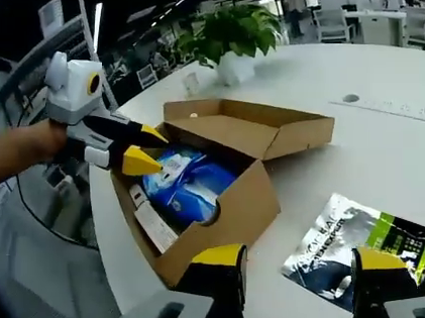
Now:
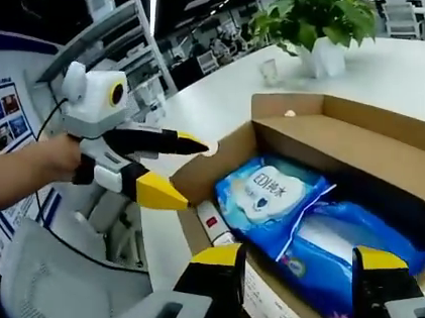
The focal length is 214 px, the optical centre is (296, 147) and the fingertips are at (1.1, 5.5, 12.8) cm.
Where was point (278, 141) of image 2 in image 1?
[178, 134]
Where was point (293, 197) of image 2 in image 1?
[183, 168]
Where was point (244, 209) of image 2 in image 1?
[157, 182]
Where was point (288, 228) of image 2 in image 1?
[175, 184]
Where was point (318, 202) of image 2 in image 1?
[193, 166]
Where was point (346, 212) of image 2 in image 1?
[205, 168]
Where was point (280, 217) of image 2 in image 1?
[173, 181]
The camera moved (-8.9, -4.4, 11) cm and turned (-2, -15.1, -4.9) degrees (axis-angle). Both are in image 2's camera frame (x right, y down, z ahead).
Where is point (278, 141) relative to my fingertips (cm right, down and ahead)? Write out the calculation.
Same point in image 1: (178, 134)
Lens distortion: too large to triangulate
Depth by eye ~ 27.8 cm
Right of the camera = (x - centre x) * depth / focal length = (278 - 296) * 27.8 / 214 = -2.3 cm
Down from the camera = (y - centre y) * depth / focal length = (141 - 147) * 27.8 / 214 = -0.8 cm
From the fingertips = (right, down, depth) - fingertips = (-2.3, -0.8, 27.8) - (1.1, 5.5, 12.8) = (-3.4, -6.3, 15.0) cm
Would closing now pinch that exact spot? no
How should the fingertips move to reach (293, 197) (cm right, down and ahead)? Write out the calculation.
Same point in image 1: (183, 168)
Lens distortion: too large to triangulate
Depth by eye ~ 22.3 cm
Right of the camera = (x - centre x) * depth / focal length = (293 - 296) * 22.3 / 214 = -0.3 cm
Down from the camera = (y - centre y) * depth / focal length = (197 - 147) * 22.3 / 214 = 5.2 cm
From the fingertips = (right, down, depth) - fingertips = (-0.3, 5.2, 22.3) - (1.1, 5.5, 12.8) = (-1.4, -0.3, 9.5) cm
Would closing now pinch that exact spot? no
